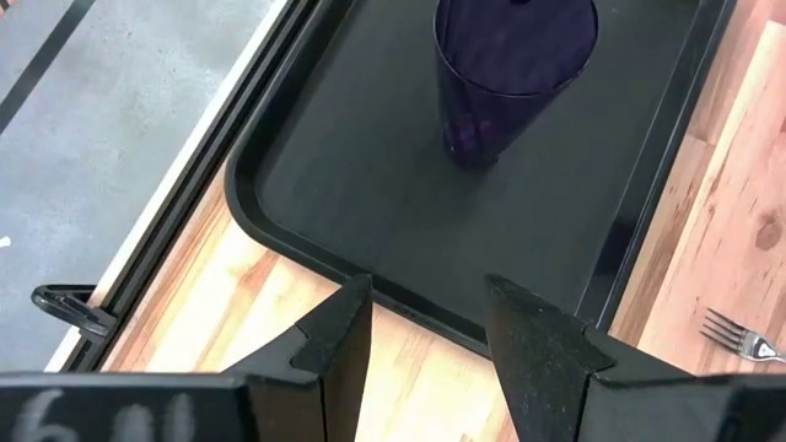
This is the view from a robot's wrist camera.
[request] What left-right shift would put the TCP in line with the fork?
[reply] right 26.9 centimetres
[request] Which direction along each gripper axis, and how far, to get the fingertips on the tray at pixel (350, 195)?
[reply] left 5.3 centimetres, down 4.5 centimetres and forward 26.0 centimetres
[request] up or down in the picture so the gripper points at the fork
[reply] down
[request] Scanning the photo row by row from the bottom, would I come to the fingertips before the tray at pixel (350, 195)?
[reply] yes
